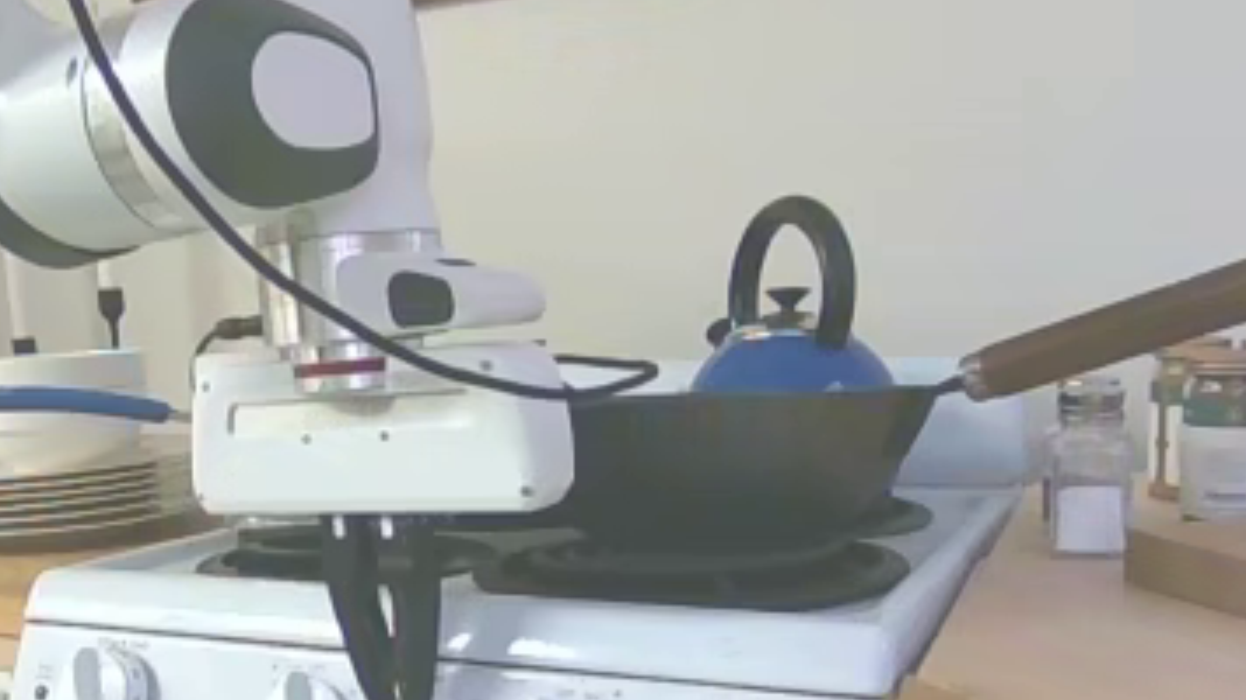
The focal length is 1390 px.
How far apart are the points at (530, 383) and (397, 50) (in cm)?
15.9
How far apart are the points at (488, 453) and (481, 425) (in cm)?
1.2
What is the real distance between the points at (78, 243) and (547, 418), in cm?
21.3
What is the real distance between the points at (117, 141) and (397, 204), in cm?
13.0
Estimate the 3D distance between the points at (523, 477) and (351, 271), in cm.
11.6
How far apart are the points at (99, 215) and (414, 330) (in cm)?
13.7
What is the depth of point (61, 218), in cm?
57.3
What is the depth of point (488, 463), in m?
0.594
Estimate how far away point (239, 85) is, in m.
0.515
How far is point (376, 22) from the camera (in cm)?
59.9
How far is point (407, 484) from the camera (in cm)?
61.8
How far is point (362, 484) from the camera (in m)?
0.632
